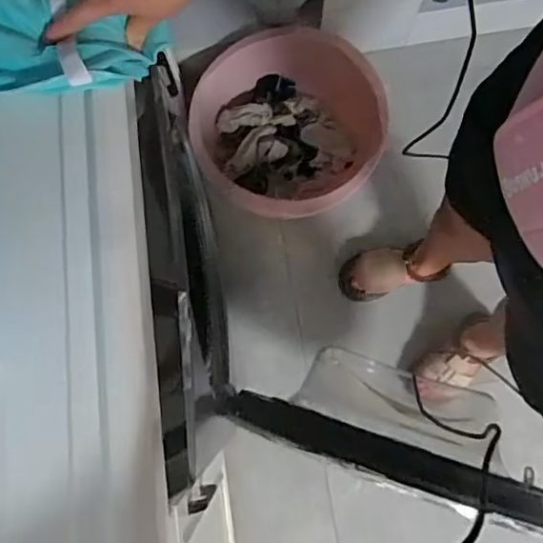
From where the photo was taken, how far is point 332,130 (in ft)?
4.655

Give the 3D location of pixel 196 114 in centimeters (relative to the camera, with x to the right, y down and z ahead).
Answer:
(-18.5, -39.9, 133.8)

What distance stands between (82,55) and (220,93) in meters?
0.886

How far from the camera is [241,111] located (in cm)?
137.1

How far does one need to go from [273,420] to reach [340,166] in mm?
803

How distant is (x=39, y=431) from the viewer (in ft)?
1.844

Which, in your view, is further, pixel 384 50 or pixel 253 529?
pixel 384 50

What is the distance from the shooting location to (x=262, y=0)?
1.172m

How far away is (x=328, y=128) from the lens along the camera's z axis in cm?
141.7

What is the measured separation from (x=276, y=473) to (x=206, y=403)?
1.674ft

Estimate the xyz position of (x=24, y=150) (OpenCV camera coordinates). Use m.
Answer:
(-0.239, -0.121, 0.528)

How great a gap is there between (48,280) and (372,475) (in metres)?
0.411

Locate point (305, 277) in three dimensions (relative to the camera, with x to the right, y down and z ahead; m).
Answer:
(0.084, -0.002, 1.391)

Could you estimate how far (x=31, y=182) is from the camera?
54.2 cm

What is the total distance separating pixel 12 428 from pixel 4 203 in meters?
0.199

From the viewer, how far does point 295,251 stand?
137.0 centimetres

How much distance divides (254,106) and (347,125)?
25.0cm

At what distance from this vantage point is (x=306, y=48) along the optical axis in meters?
1.362

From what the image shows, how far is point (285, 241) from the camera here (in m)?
1.356
